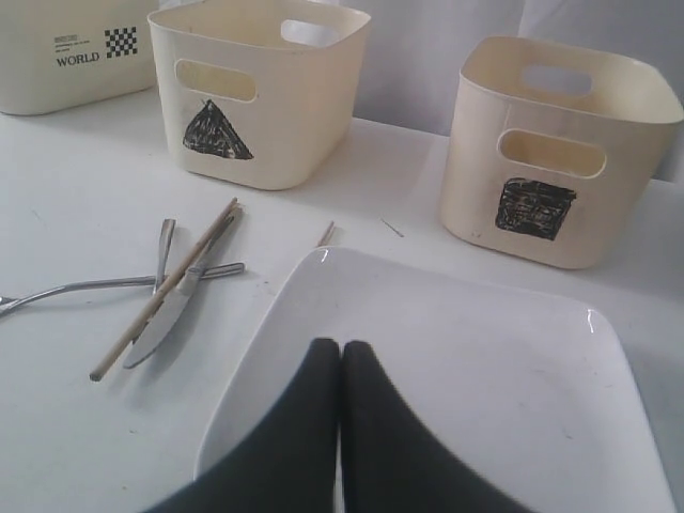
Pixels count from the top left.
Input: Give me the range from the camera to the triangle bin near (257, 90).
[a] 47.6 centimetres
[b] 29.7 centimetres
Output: [a] 47.6 centimetres
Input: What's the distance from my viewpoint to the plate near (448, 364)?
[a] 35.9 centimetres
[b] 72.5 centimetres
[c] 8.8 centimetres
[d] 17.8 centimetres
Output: [a] 35.9 centimetres
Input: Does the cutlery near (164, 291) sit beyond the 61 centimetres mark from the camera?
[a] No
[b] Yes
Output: [a] No
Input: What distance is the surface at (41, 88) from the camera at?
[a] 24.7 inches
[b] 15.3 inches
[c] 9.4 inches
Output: [a] 24.7 inches
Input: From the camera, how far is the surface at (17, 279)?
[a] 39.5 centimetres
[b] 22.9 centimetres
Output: [a] 39.5 centimetres
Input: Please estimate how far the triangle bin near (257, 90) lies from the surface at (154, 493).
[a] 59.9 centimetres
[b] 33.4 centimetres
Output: [b] 33.4 centimetres
